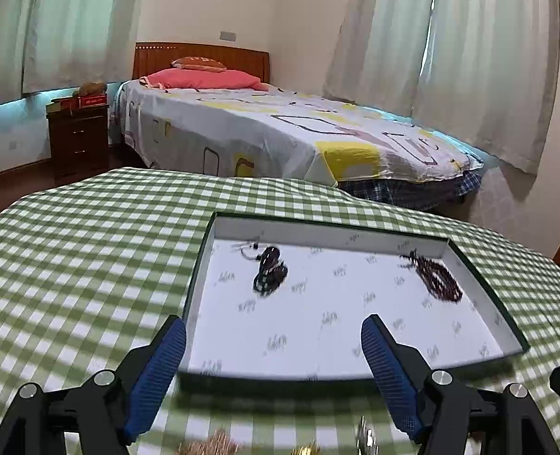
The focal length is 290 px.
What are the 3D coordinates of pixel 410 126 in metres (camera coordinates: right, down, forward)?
(0.814, -0.641, 1.603)

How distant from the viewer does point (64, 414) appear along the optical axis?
0.165 feet

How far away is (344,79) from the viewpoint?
1.973 m

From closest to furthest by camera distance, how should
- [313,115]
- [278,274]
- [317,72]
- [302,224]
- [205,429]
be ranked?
[205,429], [278,274], [302,224], [313,115], [317,72]

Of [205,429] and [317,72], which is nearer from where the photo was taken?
[205,429]

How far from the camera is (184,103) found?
1.014 meters

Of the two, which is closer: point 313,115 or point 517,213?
point 313,115

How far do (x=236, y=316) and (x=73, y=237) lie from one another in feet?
0.791

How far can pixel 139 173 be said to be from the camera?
0.549m

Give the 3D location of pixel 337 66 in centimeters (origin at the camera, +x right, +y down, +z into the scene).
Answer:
(45.2, -127.2, 199.5)

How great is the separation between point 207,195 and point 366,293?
279 mm

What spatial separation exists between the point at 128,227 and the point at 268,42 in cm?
294.3

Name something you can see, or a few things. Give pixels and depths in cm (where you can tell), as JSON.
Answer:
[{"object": "dark red bead bracelet", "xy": [439, 279]}, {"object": "green checked tablecloth", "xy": [64, 272], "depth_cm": 24.5}, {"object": "tray", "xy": [200, 272], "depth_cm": 25.3}]

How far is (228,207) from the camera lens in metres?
0.422

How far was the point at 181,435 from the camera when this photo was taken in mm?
142

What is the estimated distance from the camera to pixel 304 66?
234.7 cm

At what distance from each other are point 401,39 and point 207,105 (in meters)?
1.514

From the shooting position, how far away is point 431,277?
0.322m
